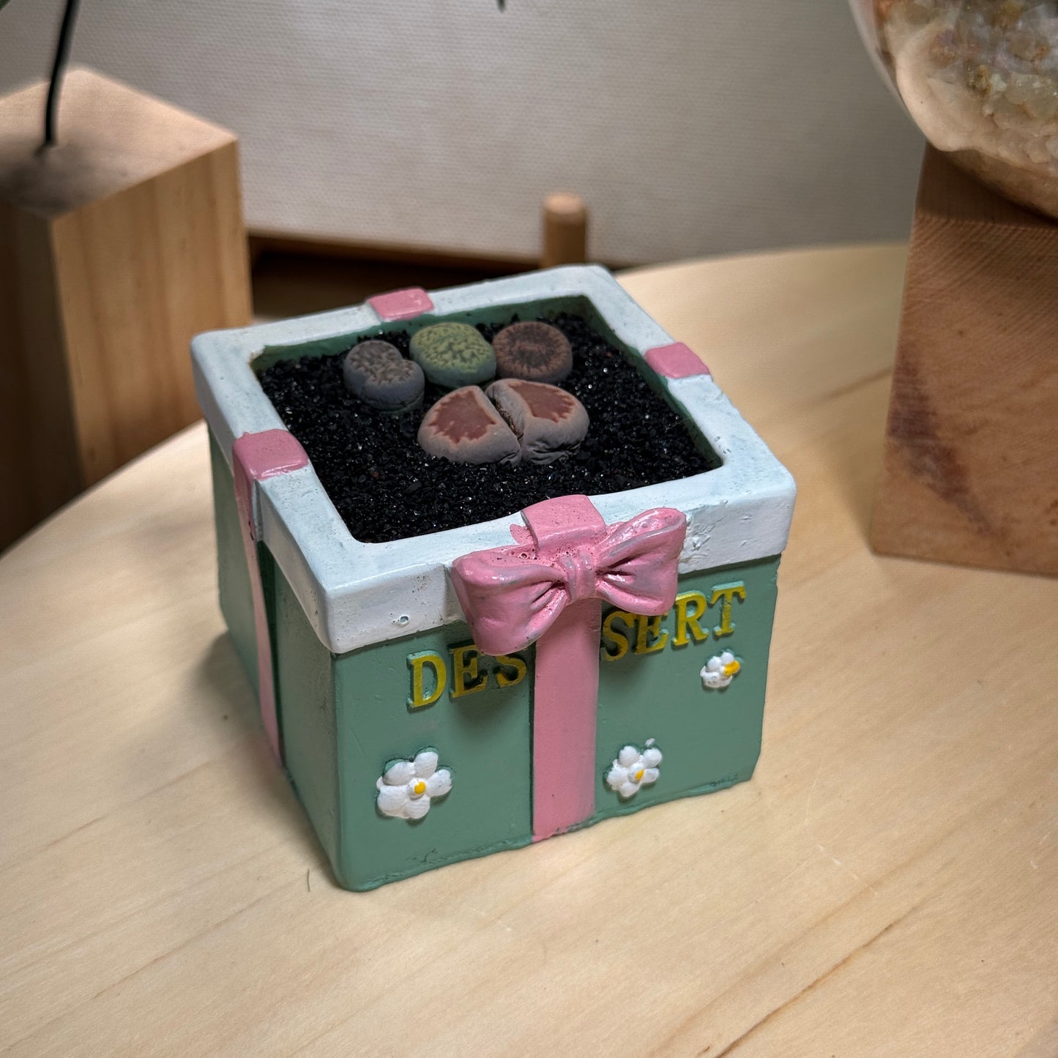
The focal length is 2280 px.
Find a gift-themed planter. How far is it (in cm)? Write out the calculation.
Pixel: (493, 608)
Opposite edges: (222, 566), (768, 646)
Apparent size = sqrt((768 - 222)^2 + (646 - 566)^2) = 552 px
Real size ≈ 8.8 cm
Depth = focal length * real size / apparent size = 2280 * 8.8 / 552 = 36.3 cm
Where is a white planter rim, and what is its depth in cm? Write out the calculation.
Pixel: (420, 566)
Opposite edges: (230, 465), (775, 460)
Apparent size = sqrt((775 - 230)^2 + (465 - 460)^2) = 545 px
Real size ≈ 8.5 cm
Depth = focal length * real size / apparent size = 2280 * 8.5 / 545 = 35.6 cm
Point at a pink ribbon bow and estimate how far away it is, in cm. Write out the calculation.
Pixel: (566, 627)
Opposite edges: (537, 839), (585, 496)
Apparent size = sqrt((585 - 537)^2 + (839 - 496)^2) = 346 px
Real size ≈ 5.3 cm
Depth = focal length * real size / apparent size = 2280 * 5.3 / 346 = 34.9 cm
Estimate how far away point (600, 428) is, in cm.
38.0
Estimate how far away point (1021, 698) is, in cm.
41.9
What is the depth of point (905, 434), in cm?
43.5
